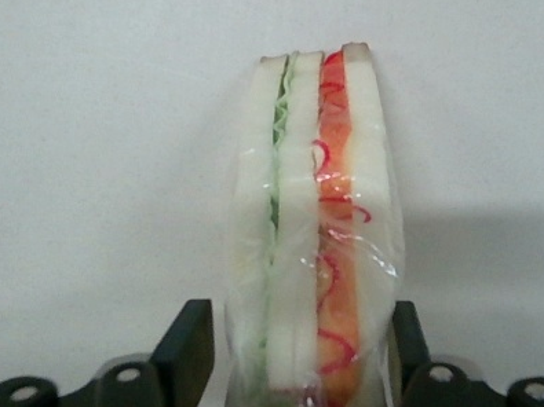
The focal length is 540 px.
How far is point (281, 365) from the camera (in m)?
0.131
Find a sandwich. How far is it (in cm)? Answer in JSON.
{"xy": [310, 228], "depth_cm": 14.7}
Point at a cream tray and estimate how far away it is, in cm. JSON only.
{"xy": [64, 91], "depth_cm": 22.1}
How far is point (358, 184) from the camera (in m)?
0.154
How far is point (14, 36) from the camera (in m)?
0.219
